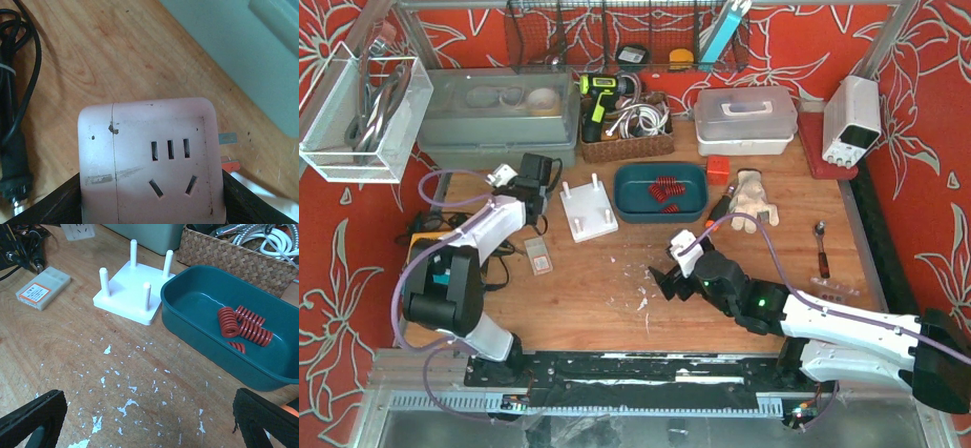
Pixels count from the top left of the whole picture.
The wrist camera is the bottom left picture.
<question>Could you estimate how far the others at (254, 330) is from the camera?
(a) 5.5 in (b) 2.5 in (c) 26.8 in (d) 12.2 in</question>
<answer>d</answer>
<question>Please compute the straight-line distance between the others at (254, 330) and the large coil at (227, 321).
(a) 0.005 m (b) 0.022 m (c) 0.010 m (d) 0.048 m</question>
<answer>d</answer>
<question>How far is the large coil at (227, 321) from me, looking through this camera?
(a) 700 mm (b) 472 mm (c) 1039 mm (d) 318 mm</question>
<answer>d</answer>
